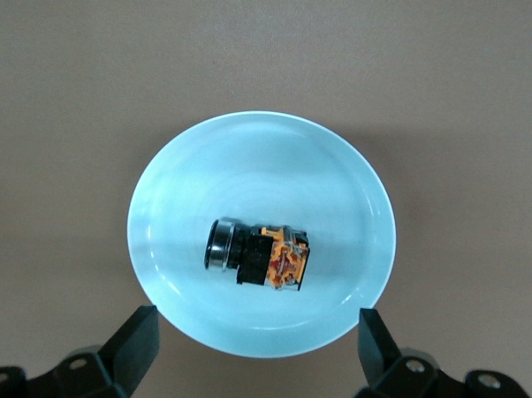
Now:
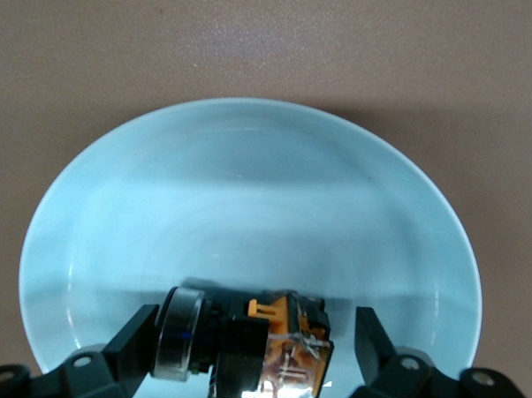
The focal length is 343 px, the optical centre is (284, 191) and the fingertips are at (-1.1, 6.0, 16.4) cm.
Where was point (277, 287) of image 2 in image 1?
[278, 222]
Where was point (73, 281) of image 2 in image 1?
[152, 221]
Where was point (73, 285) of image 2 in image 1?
[152, 223]
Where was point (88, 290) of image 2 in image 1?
[161, 225]
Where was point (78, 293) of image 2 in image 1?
[154, 227]
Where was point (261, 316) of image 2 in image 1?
[268, 235]
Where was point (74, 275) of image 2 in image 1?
[153, 218]
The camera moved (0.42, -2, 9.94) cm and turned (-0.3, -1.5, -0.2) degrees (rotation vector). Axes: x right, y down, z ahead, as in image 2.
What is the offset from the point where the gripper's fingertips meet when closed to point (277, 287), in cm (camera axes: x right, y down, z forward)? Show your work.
Same point in image 1: (278, 222)
Lens distortion: small
Corrected for the turn = (278, 222) rotated by (0.3, 1.5, 0.2) degrees = (287, 220)
Parallax in y = 220 − 287 = -67 px
Pixels from centre = 220 − 191 = 29 px
Depth = (focal length × move down − pixels from centre × move ahead) ÷ parallax = (343 × (-2) − 29 × 9.94) ÷ (-67) = (-686 − 288.26) ÷ (-67) = -974.26 ÷ (-67) = 14.5 cm
Right of the camera = (x − centre x) × depth ÷ focal length = (277 − 284) × 14.5 ÷ 343 = -0.3 cm
Down from the camera = (y − centre y) × depth ÷ focal length = (287 − 191) × 14.5 ÷ 343 = 4.1 cm
From the fingertips = (right, down, depth) − fingertips = (-0.3, 4.1, 14.5) − (-1.1, 6.0, 16.4) = (0.8, -1.9, -1.9) cm
Between the fingers? no
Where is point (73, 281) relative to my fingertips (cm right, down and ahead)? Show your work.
Same point in image 1: (152, 221)
Lens distortion: small
Corrected for the turn = (152, 221) rotated by (0.3, 1.5, 0.2) degrees = (162, 218)
Parallax in x = 162 − 73 = 89 px
Pixels from centre = 162 − 284 = -122 px
Depth = (focal length × move right − pixels from centre × move ahead) ÷ parallax = (343 × 0.42 − (-122) × 9.94) ÷ 89 = (144.06 − (-1212.68)) ÷ 89 = 1356.74 ÷ 89 = 15.2 cm
Right of the camera = (x − centre x) × depth ÷ focal length = (73 − 284) × 15.2 ÷ 343 = -9.4 cm
Down from the camera = (y − centre y) × depth ÷ focal length = (281 − 191) × 15.2 ÷ 343 = 4.0 cm
From the fingertips = (right, down, depth) − fingertips = (-9.4, 4.0, 15.2) − (-1.1, 6.0, 16.4) = (-8.3, -2.0, -1.2) cm
Between the fingers? no
